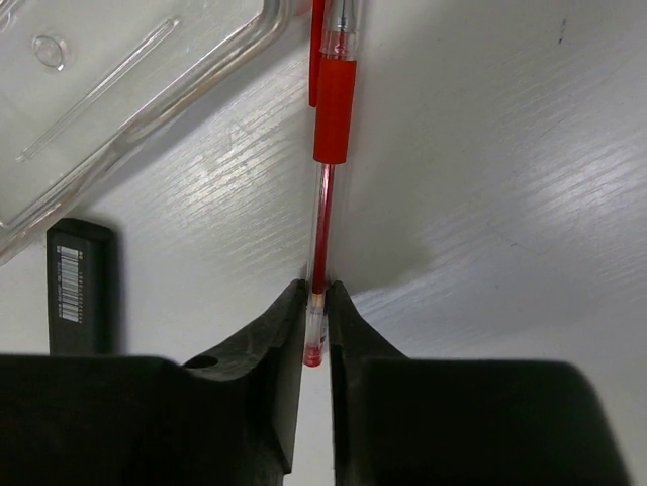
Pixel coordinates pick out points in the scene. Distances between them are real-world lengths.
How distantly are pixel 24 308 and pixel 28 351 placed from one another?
0.109 feet

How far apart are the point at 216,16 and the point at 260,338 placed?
9.2 cm

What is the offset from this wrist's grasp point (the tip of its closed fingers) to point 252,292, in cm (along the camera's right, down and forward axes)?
(-2.5, 0.1, 0.6)

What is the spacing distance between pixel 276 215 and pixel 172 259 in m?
0.047

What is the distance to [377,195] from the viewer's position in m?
0.132

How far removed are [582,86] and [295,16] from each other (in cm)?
8.4

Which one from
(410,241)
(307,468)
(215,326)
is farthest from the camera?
(307,468)

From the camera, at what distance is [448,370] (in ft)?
0.109

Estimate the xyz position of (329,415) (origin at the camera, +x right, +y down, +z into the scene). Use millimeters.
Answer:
(-2, 79, 179)

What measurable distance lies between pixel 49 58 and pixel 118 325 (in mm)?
105

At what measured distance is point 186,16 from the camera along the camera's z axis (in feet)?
0.377

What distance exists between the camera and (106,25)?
0.118 meters

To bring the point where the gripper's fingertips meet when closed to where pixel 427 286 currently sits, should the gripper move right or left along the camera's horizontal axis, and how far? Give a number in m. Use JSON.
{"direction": "right", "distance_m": 0.040}

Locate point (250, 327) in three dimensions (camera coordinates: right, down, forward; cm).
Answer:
(-2.1, 2.2, 9.9)

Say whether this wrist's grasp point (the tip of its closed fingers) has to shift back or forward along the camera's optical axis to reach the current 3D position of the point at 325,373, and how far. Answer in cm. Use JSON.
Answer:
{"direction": "forward", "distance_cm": 1.9}

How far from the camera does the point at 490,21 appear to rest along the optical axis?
4.21 inches

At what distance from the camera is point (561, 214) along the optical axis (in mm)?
127

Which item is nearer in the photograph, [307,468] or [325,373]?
[325,373]

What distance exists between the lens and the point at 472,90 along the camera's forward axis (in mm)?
115

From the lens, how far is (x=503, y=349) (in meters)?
0.152

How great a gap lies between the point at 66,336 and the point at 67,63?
0.104 meters

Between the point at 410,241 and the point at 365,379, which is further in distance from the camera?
the point at 410,241

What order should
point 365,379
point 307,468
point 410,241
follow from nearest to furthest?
1. point 365,379
2. point 410,241
3. point 307,468

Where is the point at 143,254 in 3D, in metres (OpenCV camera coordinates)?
(-0.074, 0.006, 0.154)

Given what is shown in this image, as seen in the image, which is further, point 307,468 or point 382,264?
point 307,468

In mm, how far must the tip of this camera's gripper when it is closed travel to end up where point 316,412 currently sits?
66

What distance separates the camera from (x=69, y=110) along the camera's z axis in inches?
5.17
